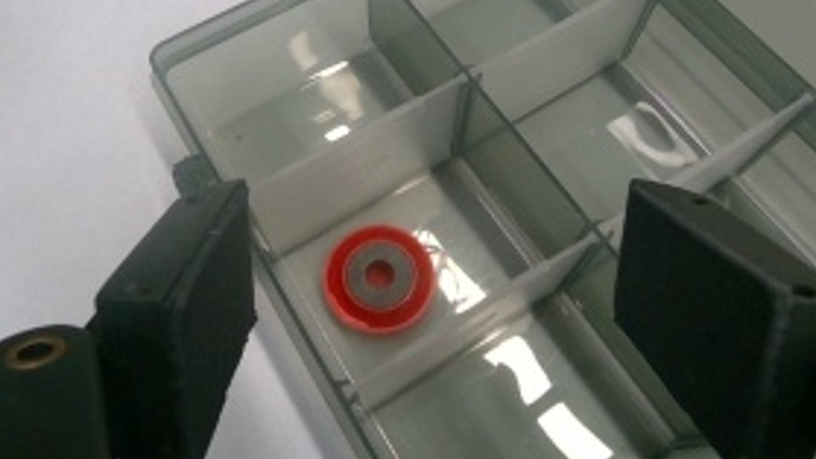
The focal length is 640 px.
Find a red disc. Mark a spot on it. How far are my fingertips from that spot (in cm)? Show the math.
Where the fingertips would meet: pixel (426, 235), depth ≈ 11.2 cm
Red disc: pixel (378, 264), depth ≈ 16.9 cm
Forward = object depth - fingertip depth = 16.9 - 11.2 = 5.7 cm
Right of the fingertips ≈ -0.8 cm
Down from the fingertips ≈ 1.1 cm
Distance = √(forward² + right² + down²) = √(5.7² + (-0.8)² + 1.1²) = 5.9 cm
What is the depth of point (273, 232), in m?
0.16
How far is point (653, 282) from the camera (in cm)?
9.1
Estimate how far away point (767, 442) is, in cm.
7.1
